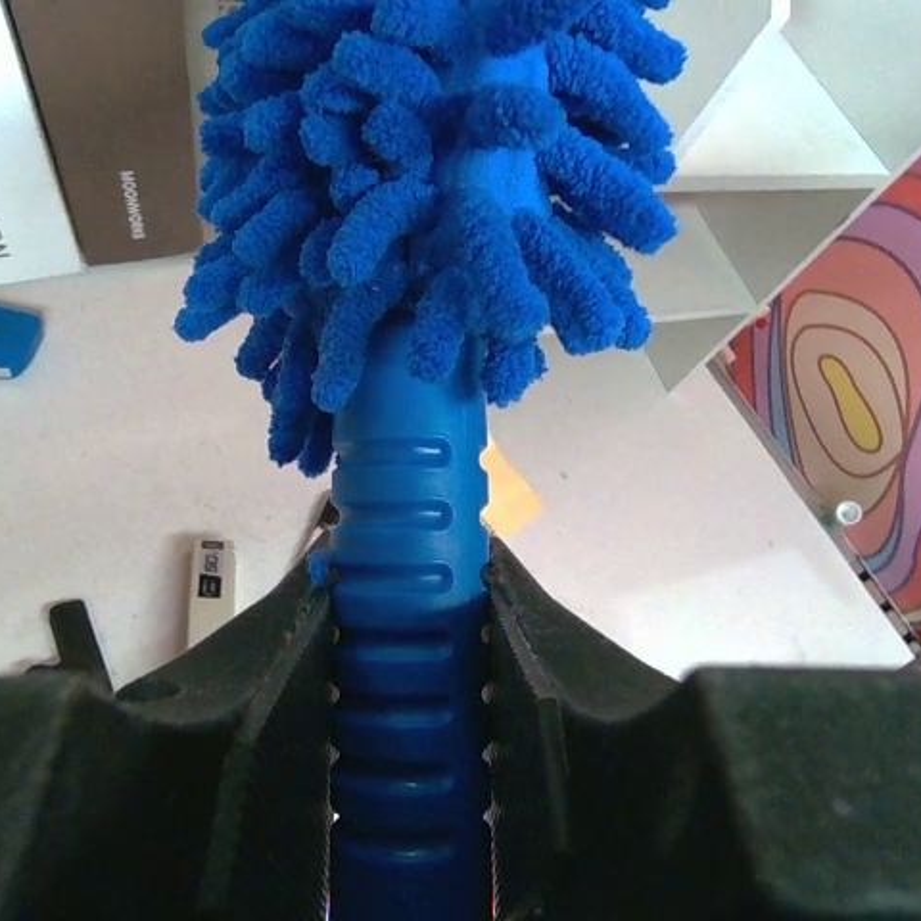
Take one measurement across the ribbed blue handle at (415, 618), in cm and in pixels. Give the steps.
Real span: about 2.1 cm
Edge pixels: (336, 618), (484, 618)
Span in pixels = 484 - 336 = 148 px
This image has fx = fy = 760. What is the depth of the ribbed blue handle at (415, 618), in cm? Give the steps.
Distance from the camera = focal length * real span / span in pixels = 760 * 2.1 / 148 = 10.8 cm
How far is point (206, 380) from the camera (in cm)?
54.1
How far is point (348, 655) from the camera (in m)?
0.11
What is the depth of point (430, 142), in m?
0.10
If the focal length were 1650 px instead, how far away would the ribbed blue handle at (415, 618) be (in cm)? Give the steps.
Distance from the camera = focal length * real span / span in pixels = 1650 * 2.1 / 148 = 23.4 cm
